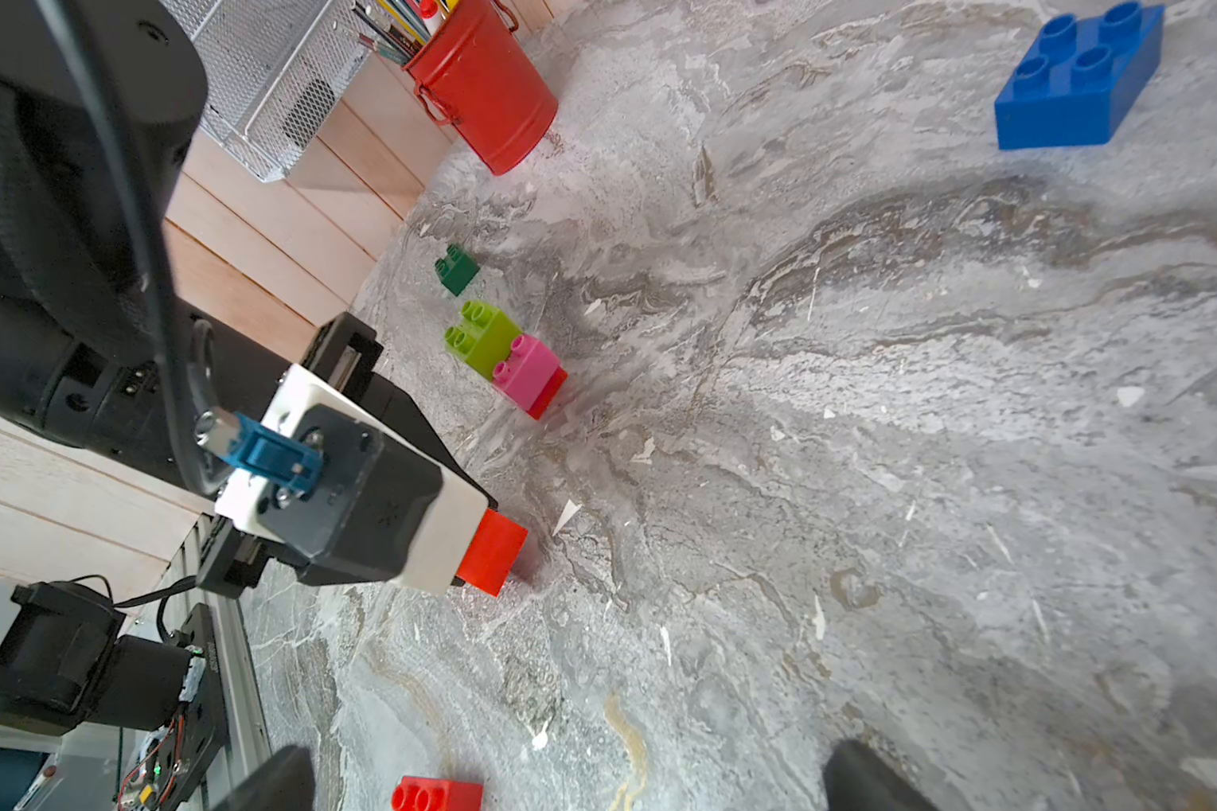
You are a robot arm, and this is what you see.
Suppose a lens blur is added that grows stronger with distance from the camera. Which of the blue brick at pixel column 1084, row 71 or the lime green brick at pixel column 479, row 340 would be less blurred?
The blue brick.
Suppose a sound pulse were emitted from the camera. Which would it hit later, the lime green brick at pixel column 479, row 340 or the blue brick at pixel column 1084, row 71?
The lime green brick.
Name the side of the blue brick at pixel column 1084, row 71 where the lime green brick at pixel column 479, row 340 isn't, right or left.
Right.
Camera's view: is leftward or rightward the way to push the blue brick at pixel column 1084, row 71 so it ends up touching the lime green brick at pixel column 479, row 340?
Leftward.
